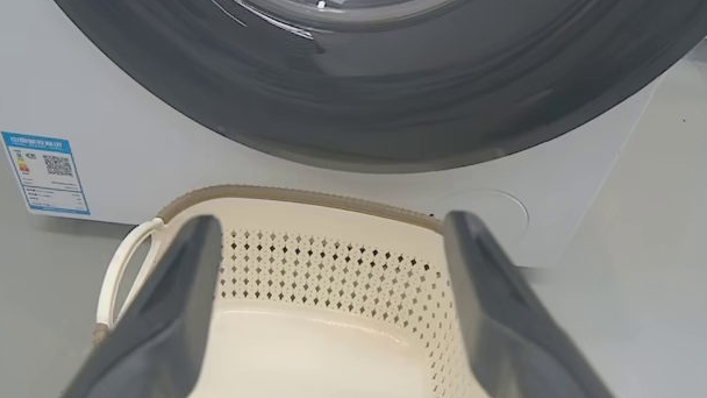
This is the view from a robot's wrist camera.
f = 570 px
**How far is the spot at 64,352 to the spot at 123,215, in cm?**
Approximately 12.8 centimetres.

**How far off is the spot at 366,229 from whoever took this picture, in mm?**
Approximately 472 millimetres.

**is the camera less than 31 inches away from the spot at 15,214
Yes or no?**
Yes.

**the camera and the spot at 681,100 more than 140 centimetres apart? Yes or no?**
No.

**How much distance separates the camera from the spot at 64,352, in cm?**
Approximately 48.1 centimetres.

